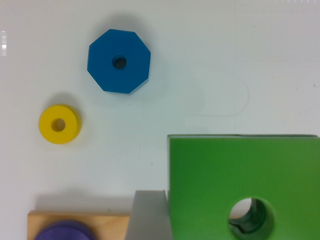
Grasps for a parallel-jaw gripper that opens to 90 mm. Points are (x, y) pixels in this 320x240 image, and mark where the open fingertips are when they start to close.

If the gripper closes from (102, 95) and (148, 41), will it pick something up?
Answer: Yes

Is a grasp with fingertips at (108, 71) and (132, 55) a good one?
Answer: No

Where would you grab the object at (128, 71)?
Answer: [[89, 84], [151, 43]]

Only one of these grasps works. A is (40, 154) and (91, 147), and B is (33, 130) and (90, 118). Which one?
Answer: B

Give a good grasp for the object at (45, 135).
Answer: [[58, 96], [65, 152]]

